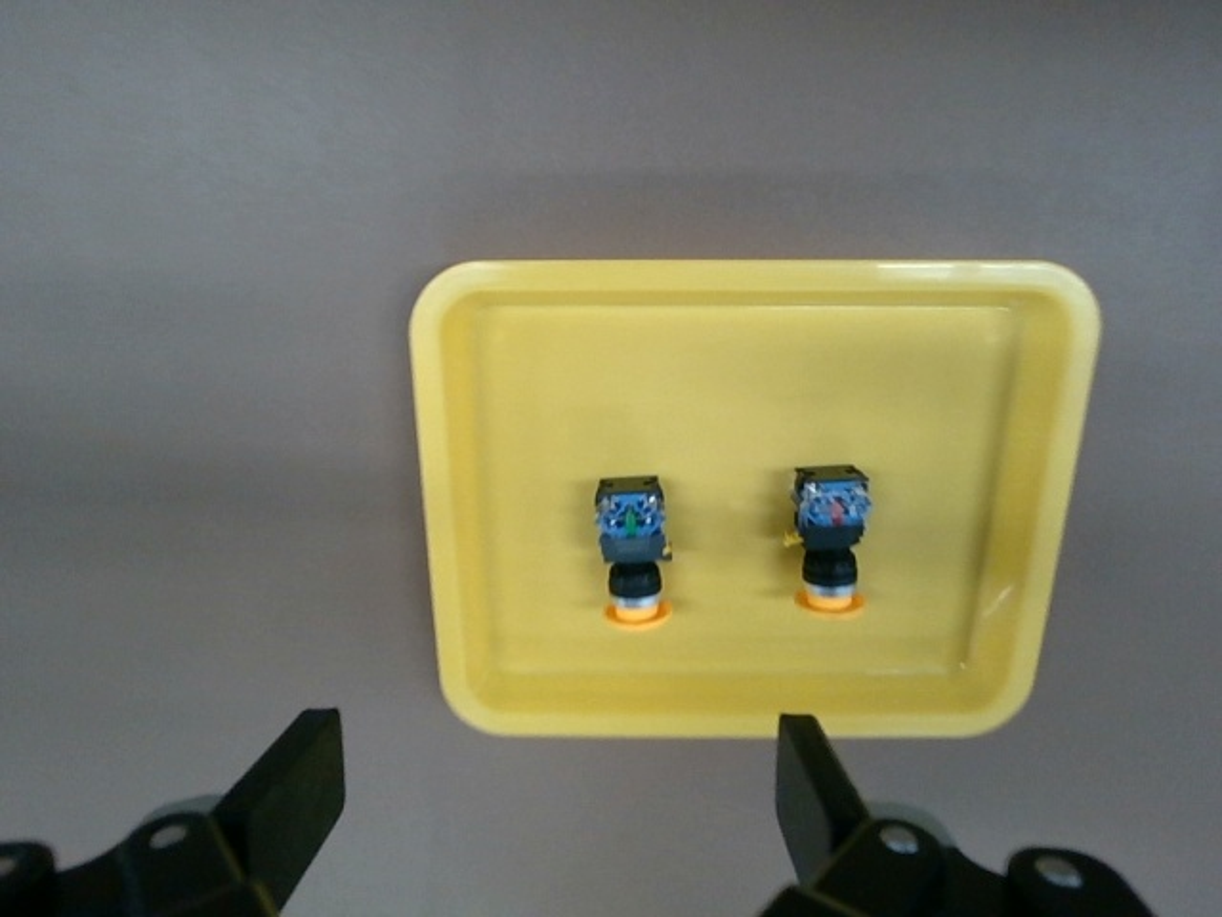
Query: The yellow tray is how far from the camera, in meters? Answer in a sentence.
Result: Seen from the camera, the yellow tray lies at a depth of 0.380 m.
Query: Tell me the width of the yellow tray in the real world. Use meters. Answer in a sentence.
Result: The real width of the yellow tray is roughly 0.333 m.
